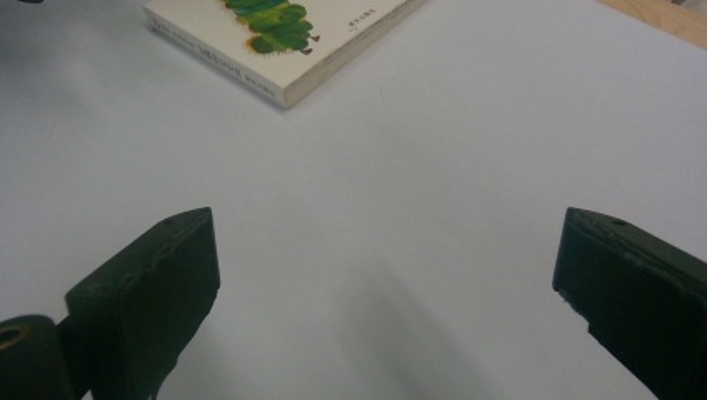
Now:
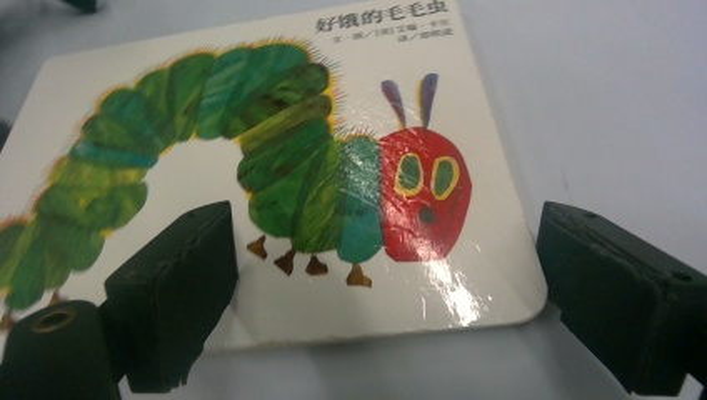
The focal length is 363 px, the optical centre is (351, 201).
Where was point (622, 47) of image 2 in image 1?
[411, 34]
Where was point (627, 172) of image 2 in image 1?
[409, 85]
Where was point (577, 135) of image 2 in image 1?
[388, 71]
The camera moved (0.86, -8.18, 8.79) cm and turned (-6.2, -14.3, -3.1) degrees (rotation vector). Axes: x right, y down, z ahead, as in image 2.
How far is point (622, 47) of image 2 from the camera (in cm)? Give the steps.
In image 1: (411, 34)
Lens distortion: small
Without the rotation = (411, 34) rotated by (6.2, 14.3, 3.1) degrees = (529, -27)
Disparity in x = 529 − 622 = -93 px
Pixels from centre = 529 − 351 = 178 px
Depth = (focal length × move right − pixels from centre × move ahead) ÷ disparity = (363 × 0.86 − 178 × 8.79) ÷ (-93) = (312.18 − 1564.62) ÷ (-93) = -1252.44 ÷ (-93) = 13.5 cm
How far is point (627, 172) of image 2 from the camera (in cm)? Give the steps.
In image 1: (409, 85)
Lens distortion: small
Without the rotation = (409, 85) rotated by (6.2, 14.3, 3.1) degrees = (521, 35)
Disparity in y = 35 − 172 = -137 px
Pixels from centre = 35 − 201 = -166 px
Depth = (focal length × move down − pixels from centre × move ahead) ÷ disparity = (363 × (-8.18) − (-166) × 8.79) ÷ (-137) = (-2969.34 − (-1459.14)) ÷ (-137) = -1510.2 ÷ (-137) = 11.0 cm
